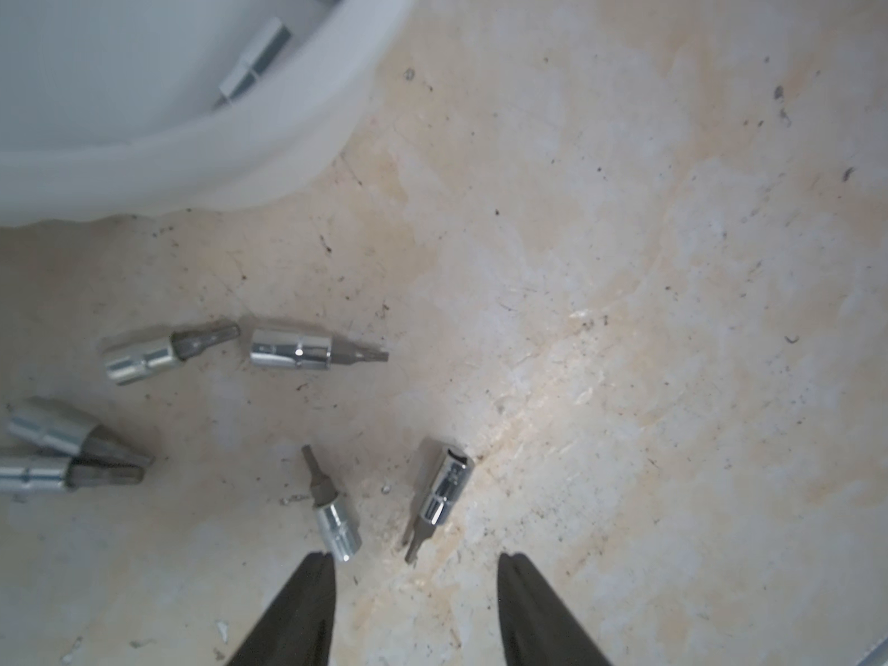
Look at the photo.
(1) From fingertips to the neighbour at <338, 519>, what's the distance (cm)?
Solution: approximately 2.5 cm
